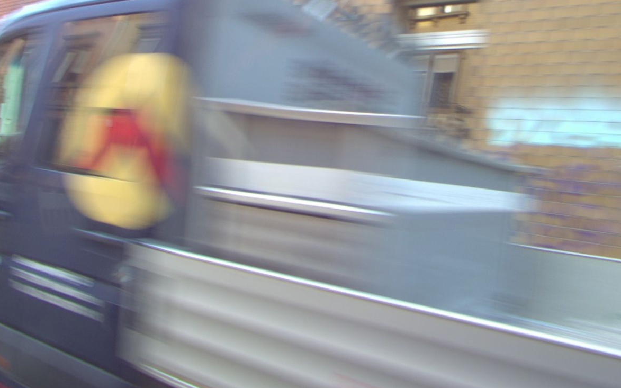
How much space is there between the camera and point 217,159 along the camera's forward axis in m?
1.54

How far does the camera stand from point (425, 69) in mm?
3203

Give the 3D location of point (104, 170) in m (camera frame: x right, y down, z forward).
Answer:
(-0.77, -0.09, 2.02)

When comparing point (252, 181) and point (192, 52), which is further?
point (192, 52)

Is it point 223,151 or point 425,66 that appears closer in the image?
point 223,151

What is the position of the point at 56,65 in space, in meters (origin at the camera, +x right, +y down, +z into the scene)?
(-1.10, -0.54, 2.34)

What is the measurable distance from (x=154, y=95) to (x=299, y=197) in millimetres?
732

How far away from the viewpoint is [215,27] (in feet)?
5.90

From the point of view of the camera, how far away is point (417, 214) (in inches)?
65.7

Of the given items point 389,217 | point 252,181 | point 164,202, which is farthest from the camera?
point 164,202

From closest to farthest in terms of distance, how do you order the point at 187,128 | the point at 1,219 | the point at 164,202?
the point at 187,128, the point at 164,202, the point at 1,219

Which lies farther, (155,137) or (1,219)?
(1,219)

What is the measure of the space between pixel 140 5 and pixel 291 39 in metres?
0.61

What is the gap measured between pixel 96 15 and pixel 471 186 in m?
1.68

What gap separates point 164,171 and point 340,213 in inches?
31.3

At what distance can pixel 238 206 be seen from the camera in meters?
1.53

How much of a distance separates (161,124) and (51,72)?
0.75m

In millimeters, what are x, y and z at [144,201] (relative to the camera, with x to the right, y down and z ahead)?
(-596, 27, 1925)

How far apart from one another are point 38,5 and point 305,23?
4.23ft

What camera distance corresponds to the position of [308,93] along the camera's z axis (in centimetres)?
231

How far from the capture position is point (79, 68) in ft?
7.49

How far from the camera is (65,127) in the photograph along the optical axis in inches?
93.9

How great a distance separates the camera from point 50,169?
2.21m
